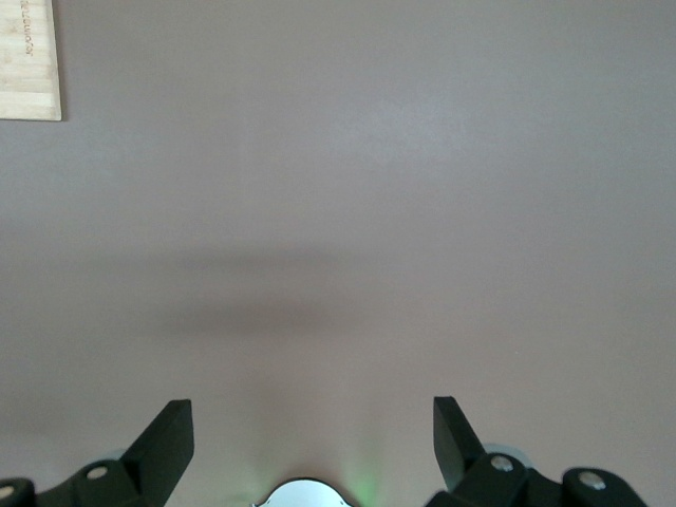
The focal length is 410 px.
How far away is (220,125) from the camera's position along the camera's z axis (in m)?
0.60

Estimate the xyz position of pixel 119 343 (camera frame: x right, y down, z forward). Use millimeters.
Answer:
(-362, 146, 666)

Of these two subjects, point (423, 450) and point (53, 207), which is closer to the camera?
point (53, 207)

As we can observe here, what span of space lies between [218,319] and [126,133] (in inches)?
12.38

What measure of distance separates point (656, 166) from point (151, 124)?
0.75m

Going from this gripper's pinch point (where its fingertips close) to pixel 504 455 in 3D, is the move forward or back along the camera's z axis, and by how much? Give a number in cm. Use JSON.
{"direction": "back", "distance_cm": 5.8}

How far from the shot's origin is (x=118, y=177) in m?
0.62

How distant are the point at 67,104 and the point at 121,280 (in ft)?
0.90

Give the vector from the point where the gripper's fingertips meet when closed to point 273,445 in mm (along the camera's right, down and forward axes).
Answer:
(-104, 264, 529)

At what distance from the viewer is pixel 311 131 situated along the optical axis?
1.967 ft

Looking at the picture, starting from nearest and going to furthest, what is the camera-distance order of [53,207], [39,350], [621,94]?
1. [621,94]
2. [53,207]
3. [39,350]

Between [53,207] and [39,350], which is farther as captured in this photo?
[39,350]

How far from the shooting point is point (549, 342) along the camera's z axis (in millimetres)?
648

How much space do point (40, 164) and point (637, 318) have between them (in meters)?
0.95

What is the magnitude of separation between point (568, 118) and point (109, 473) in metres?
0.67

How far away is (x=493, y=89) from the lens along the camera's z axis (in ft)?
1.91

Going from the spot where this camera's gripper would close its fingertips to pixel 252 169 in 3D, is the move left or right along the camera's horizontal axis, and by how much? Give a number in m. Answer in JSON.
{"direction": "left", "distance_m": 0.120}

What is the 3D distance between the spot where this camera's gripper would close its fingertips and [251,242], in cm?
49.1

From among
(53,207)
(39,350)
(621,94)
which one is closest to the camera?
(621,94)

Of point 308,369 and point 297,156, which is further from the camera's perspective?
point 308,369

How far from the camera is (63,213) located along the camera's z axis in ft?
2.06

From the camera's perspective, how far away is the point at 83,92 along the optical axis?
0.60m

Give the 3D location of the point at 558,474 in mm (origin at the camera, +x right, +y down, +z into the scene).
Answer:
(371, 374, 689)

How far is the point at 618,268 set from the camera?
0.62 m

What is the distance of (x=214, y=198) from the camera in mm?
620

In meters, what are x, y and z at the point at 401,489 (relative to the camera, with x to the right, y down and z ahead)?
(0.106, 0.406, 0.703)

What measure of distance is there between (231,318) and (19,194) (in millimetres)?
377
